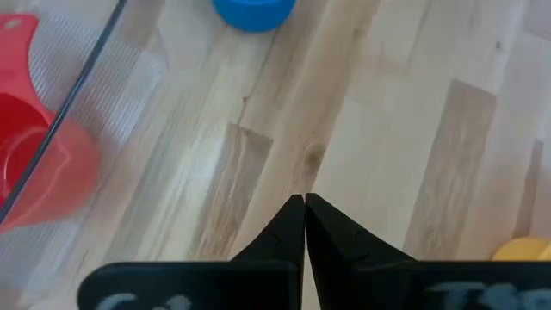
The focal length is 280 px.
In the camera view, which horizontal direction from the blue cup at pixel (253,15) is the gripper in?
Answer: right
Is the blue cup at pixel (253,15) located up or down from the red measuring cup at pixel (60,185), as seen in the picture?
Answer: up
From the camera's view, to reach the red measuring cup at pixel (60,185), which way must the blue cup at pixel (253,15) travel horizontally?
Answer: left
